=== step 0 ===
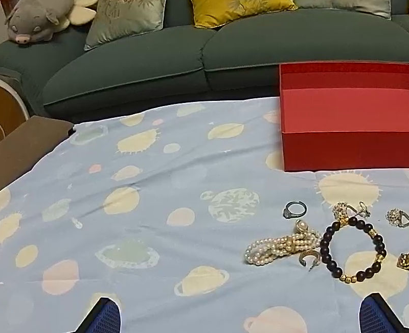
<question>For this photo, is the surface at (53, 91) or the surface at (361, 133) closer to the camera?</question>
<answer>The surface at (361, 133)</answer>
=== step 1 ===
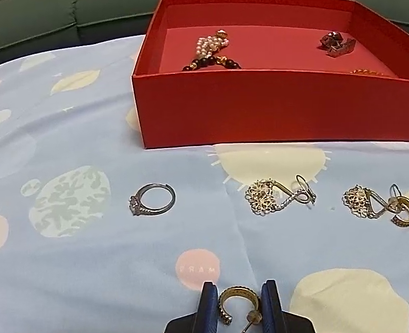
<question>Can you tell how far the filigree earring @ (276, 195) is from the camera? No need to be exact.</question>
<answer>16 centimetres</answer>
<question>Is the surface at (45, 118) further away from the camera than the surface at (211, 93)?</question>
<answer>Yes</answer>
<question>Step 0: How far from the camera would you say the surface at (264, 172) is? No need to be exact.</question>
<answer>35 centimetres</answer>
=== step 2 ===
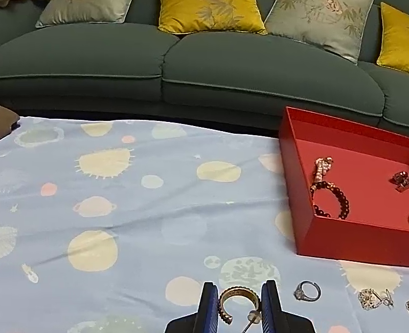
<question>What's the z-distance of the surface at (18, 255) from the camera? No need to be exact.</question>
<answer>24 centimetres</answer>
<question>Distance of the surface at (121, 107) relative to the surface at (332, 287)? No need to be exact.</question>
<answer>91 centimetres</answer>
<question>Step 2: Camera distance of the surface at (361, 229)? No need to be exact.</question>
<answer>24 centimetres</answer>
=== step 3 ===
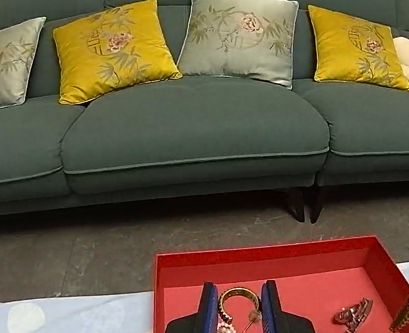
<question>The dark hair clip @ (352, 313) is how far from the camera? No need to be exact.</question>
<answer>26 centimetres</answer>
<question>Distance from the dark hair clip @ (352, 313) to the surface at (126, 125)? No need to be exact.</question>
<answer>68 centimetres</answer>
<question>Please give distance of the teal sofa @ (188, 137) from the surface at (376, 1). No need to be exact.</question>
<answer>127 centimetres</answer>
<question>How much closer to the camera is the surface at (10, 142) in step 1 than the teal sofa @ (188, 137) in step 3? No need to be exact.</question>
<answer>55 centimetres</answer>
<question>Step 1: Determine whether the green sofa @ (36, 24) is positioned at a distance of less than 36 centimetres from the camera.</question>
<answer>No</answer>
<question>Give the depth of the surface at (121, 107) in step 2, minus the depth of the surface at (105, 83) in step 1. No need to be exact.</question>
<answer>75 centimetres</answer>
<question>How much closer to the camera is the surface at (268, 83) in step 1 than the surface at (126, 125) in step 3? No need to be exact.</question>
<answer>63 centimetres</answer>
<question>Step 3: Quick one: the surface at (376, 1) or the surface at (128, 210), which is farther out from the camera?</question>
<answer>The surface at (376, 1)</answer>
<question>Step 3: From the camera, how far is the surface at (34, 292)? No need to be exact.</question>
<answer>77 centimetres</answer>
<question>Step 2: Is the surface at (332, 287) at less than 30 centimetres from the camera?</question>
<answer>Yes</answer>
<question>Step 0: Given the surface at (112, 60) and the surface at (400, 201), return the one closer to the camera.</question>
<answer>The surface at (400, 201)</answer>
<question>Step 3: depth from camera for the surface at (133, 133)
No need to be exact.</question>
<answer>77 centimetres</answer>
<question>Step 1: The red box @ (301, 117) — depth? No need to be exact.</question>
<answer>18 centimetres</answer>
